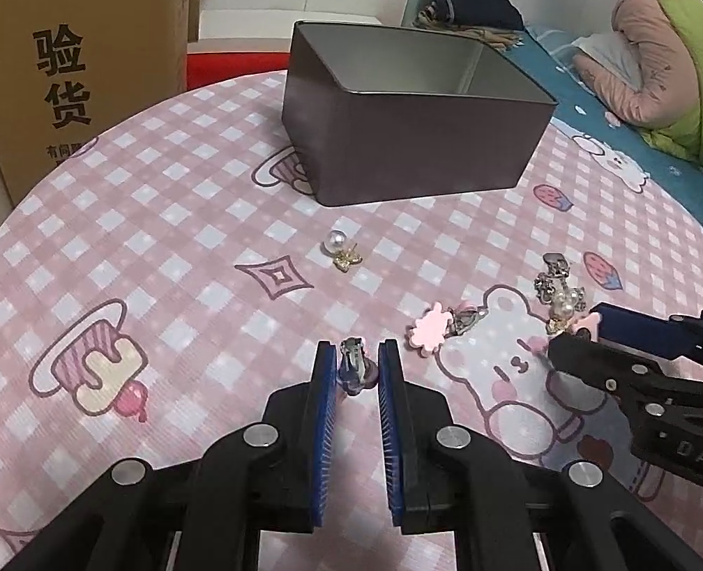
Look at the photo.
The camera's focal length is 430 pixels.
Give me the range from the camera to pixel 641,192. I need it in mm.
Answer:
Roughly 318 millimetres.
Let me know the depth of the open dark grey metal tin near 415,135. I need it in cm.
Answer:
About 20.4 centimetres.
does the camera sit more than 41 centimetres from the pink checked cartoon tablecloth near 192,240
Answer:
no
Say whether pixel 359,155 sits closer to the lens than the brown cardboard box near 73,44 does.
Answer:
yes
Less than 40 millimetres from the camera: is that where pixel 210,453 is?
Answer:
no
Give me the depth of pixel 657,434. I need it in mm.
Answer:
It's roughly 107 millimetres from the lens.
